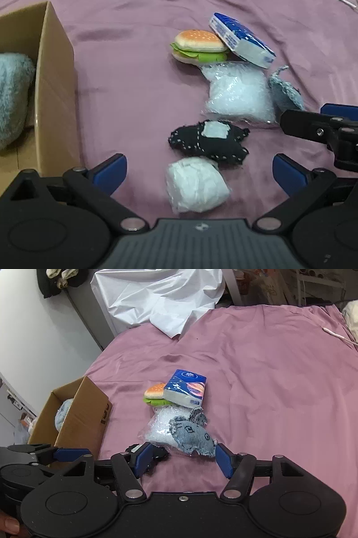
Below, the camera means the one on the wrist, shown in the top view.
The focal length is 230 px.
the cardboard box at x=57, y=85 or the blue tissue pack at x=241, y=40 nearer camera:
the cardboard box
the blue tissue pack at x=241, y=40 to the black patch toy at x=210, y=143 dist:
9.9 cm
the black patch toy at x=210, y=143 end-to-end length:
6.5 cm
